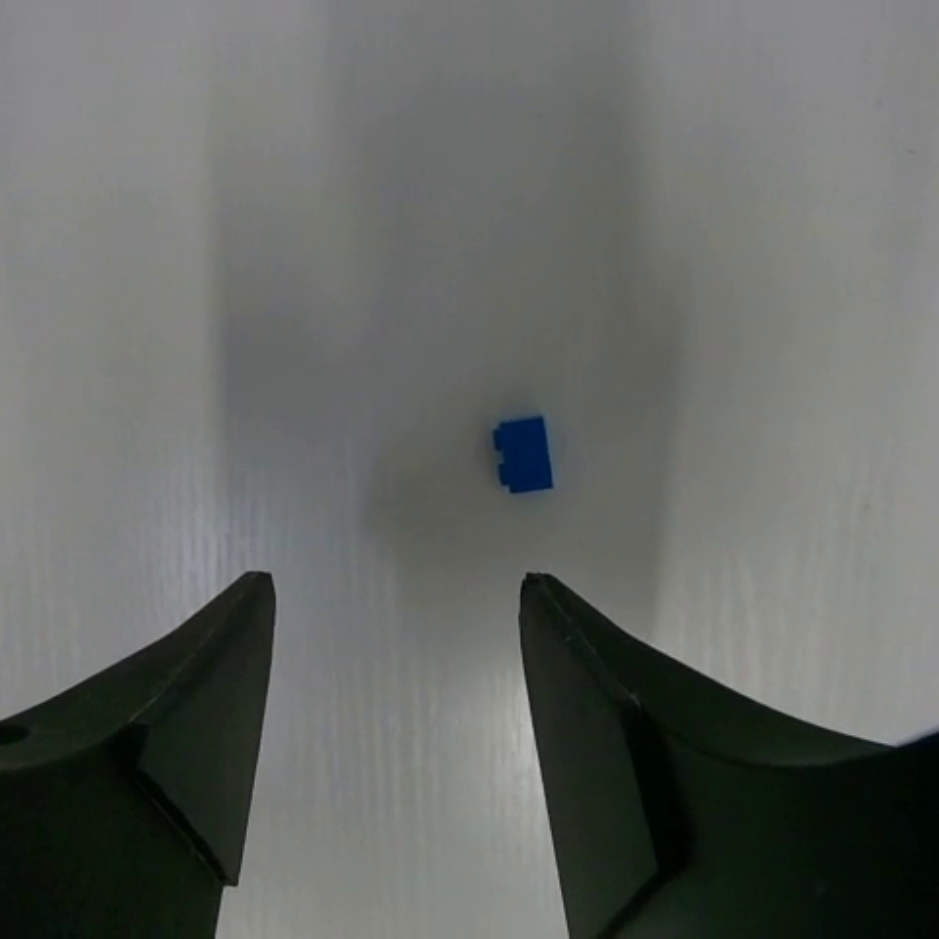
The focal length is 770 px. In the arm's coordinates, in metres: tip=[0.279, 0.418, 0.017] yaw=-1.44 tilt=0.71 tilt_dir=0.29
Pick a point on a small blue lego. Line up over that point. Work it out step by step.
Small blue lego: pixel (525, 454)
Spot straight below the gripper: (414, 551)
Offset right in the image ≈ 0.025 m
Offset up in the image ≈ 0.024 m
Image right, in the arm's axes = (cos(yaw), sin(yaw)) = (cos(-1.44), sin(-1.44)) = (0.130, -0.991)
Image up, in the arm's axes = (-sin(yaw), cos(yaw)) = (0.991, 0.130)
Move = offset right * image right + offset up * image up = 0.025 * (0.130, -0.991) + 0.024 * (0.991, 0.130) = (0.027, -0.022) m
Goal = tip + move = (0.279, 0.418) + (0.027, -0.022) = (0.306, 0.396) m
Distance to move = sqrt(0.027^2 + (-0.022)^2) = 0.035 m
Lined up to begin with (within 0.02 m)? 0.035 >= 0.02, so no
